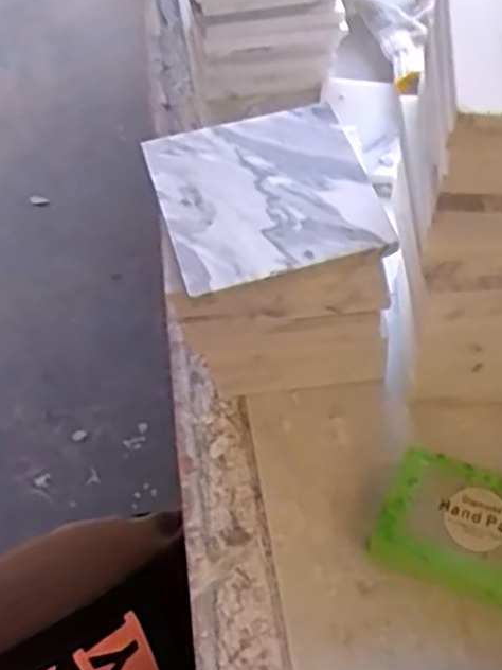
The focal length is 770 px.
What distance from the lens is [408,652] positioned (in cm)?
38.2

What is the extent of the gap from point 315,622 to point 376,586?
3.7 cm

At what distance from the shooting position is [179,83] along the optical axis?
0.653 metres

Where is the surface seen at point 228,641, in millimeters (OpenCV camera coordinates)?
(-10, 158, 405)

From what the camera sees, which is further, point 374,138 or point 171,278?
point 374,138

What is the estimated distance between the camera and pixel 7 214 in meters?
1.741

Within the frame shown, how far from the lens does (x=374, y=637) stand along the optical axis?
38.7cm

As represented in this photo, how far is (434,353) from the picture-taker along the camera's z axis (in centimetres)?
40.3

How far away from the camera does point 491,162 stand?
289 millimetres

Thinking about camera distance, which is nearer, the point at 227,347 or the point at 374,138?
the point at 227,347

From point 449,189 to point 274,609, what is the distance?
237 millimetres

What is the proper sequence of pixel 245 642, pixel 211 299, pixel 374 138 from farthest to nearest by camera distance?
pixel 374 138 → pixel 245 642 → pixel 211 299

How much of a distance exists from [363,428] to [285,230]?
5.63 inches

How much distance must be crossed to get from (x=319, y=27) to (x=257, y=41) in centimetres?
4.6

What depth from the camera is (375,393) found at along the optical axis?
0.463 metres

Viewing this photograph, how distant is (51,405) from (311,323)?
1112 mm

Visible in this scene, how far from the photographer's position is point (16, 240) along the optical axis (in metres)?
1.699

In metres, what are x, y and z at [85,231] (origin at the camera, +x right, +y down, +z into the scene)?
(-0.336, -0.216, 1.695)

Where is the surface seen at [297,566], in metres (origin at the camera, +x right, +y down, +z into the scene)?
(0.026, 0.123, 0.411)

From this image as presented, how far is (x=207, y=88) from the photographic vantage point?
627mm

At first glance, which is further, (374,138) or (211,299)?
(374,138)

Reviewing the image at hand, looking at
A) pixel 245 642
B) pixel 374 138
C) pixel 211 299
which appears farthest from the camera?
pixel 374 138

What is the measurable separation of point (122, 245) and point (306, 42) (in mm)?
1123
